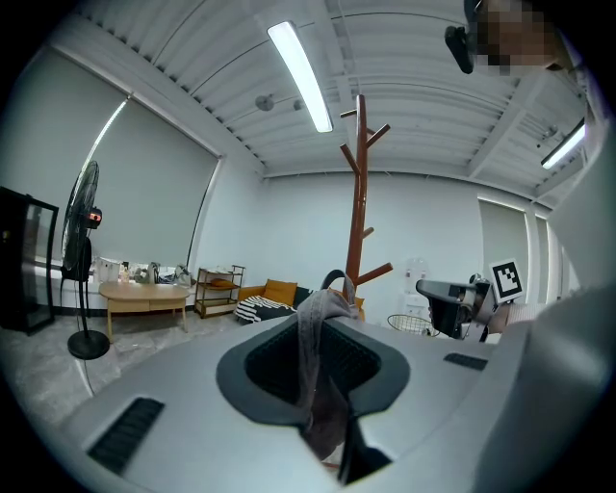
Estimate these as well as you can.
Operator: Check whether the camera can see a coat stand.
Robot: Yep.
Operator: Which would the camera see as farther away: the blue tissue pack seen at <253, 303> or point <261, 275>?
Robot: The camera can't see the blue tissue pack from here.
Operator: What's the distance to point <424, 254> from the camera position?
Robot: 170 cm.
Operator: Would you say point <366, 227> lies more than 320 cm from where the camera is?
Robot: Nope.
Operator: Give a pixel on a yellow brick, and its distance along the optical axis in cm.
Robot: I don't see any yellow brick in this image.
